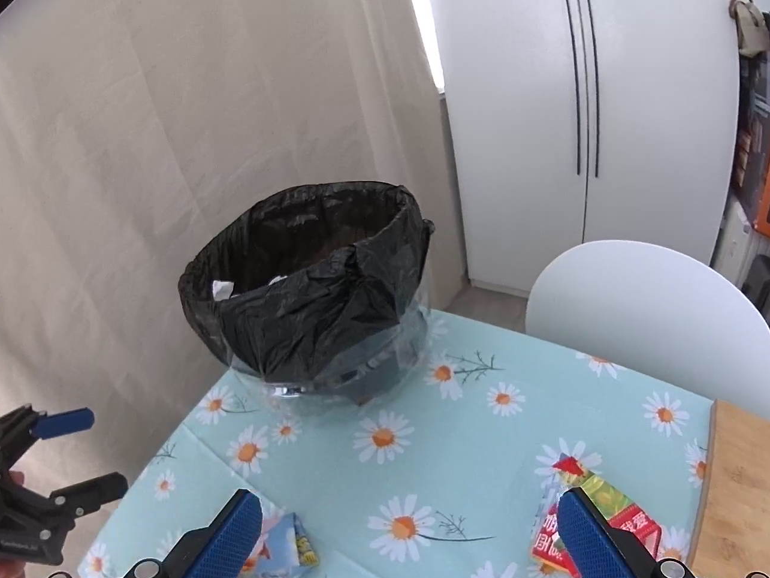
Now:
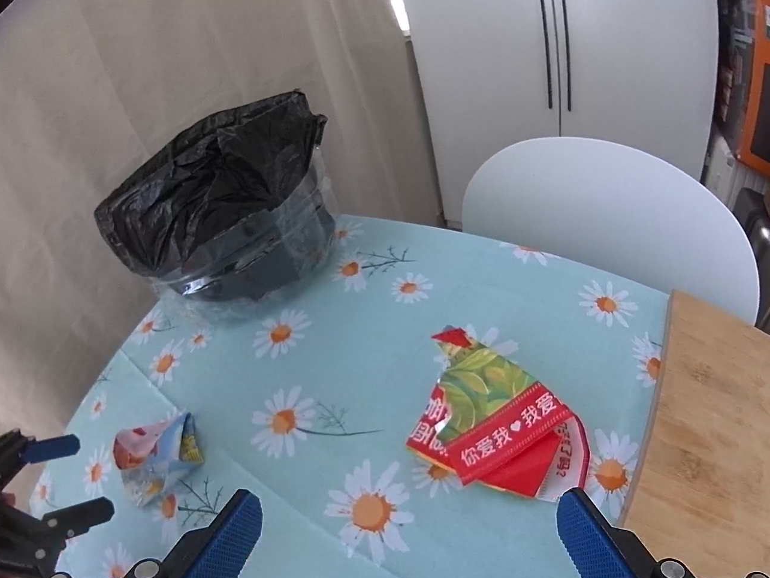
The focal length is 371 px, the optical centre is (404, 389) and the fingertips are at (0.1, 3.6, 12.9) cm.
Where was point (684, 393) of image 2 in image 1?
[725, 492]
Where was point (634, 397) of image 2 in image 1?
[688, 497]
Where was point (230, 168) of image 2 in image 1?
[365, 287]
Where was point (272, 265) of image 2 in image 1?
[381, 374]
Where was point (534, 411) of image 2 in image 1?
[631, 525]
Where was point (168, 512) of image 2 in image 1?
out of view
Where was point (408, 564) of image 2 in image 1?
out of view
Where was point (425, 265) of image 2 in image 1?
[514, 375]
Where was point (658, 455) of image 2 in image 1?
[706, 544]
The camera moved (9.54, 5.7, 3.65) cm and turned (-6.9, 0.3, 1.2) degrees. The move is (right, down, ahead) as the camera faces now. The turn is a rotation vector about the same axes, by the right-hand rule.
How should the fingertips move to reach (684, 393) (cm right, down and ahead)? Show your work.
Match in image 1: (725, 492)
Lens distortion: too large to triangulate
Depth: about 20.7 cm
Right of the camera: about 19.9 cm
Down from the camera: about 0.3 cm
Offset = (right, down, depth) - fingertips = (19.9, 0.3, 20.7) - (0.1, 3.6, 12.9) = (19.8, -3.3, 7.8) cm
Between the fingers? no
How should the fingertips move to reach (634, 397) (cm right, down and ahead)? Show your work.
Match in image 1: (688, 497)
Lens distortion: too large to triangulate
Depth: about 23.3 cm
Right of the camera: about 16.9 cm
Down from the camera: about 0.6 cm
Offset = (right, down, depth) - fingertips = (16.9, 0.6, 23.3) - (0.1, 3.6, 12.9) = (16.8, -3.0, 10.4) cm
Between the fingers? no
